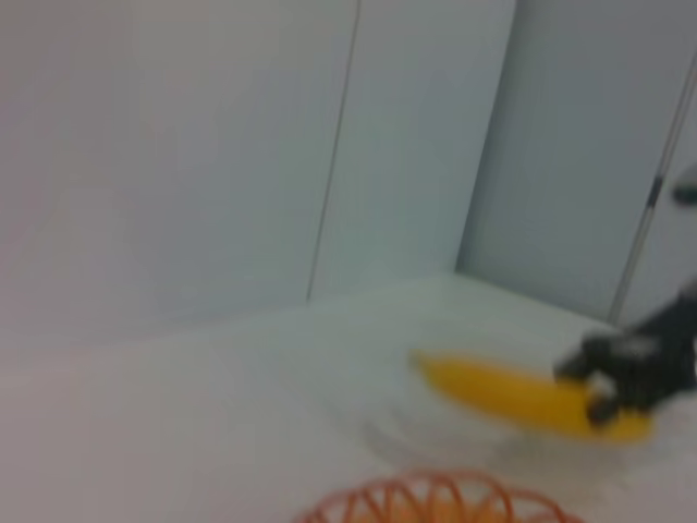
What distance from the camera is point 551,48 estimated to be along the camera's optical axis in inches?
42.71

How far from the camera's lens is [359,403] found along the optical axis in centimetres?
56.9

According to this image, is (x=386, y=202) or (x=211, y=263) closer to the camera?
(x=211, y=263)

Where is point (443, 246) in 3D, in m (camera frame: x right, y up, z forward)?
(0.173, 0.030, 1.117)

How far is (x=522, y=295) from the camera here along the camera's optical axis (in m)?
1.154

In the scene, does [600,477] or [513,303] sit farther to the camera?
[513,303]

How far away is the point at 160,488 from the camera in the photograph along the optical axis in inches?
15.92

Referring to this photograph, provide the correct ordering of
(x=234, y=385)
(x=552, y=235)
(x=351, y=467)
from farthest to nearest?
(x=552, y=235) → (x=234, y=385) → (x=351, y=467)

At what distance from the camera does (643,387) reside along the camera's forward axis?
48.7cm

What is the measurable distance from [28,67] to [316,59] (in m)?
0.317

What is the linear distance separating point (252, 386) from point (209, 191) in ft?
0.625

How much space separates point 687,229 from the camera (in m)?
1.000

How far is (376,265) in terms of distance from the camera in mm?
930

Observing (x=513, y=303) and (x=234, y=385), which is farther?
(x=513, y=303)

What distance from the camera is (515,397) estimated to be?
446 millimetres

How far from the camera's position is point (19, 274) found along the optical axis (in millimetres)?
494

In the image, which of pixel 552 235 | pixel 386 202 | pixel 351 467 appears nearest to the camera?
pixel 351 467

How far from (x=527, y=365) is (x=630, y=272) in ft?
1.320

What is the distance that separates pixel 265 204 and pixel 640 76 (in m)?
0.657

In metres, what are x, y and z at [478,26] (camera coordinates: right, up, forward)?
(0.201, 0.349, 0.980)

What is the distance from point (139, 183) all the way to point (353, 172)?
0.323m

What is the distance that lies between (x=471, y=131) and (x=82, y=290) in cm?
71.2

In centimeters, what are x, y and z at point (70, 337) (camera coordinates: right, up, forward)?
(-22.3, -6.0, 55.0)
